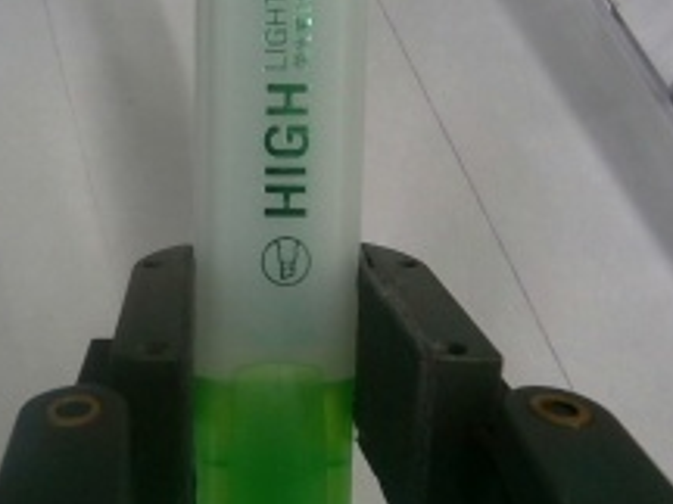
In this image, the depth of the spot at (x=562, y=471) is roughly 0.07 m.
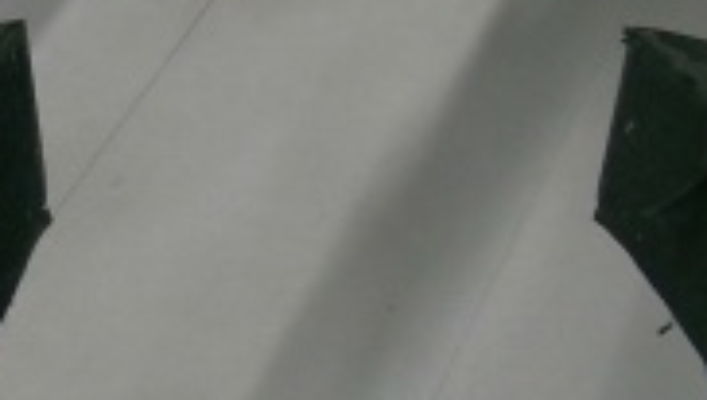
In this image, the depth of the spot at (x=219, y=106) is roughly 0.20 m.
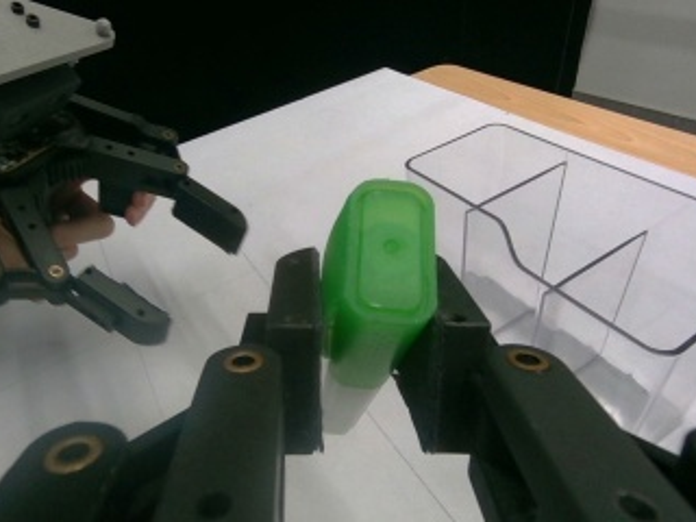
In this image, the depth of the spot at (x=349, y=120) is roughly 0.50 m.
